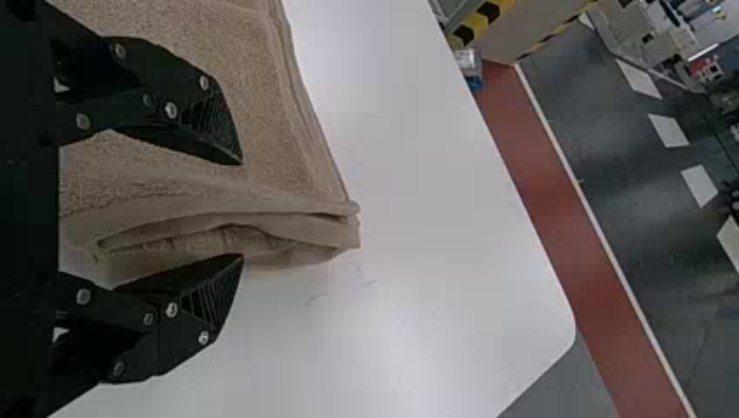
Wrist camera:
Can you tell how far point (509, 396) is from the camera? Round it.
Around 33 cm.
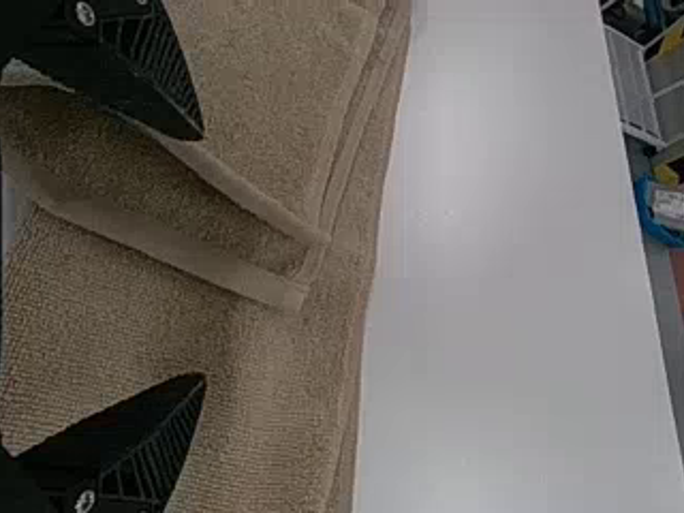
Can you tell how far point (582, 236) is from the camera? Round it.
Around 37 cm.
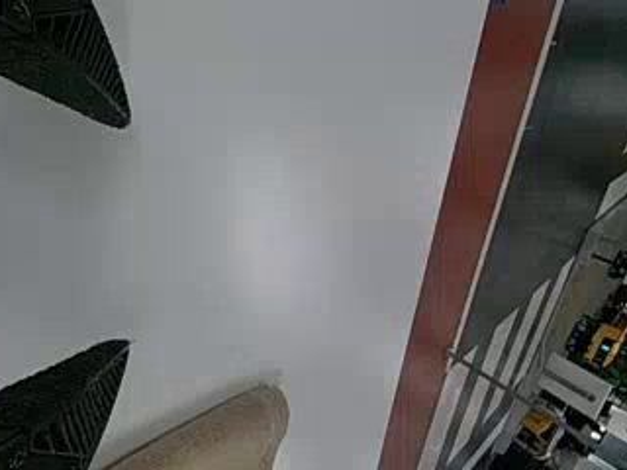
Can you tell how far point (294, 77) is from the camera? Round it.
Around 29 cm.
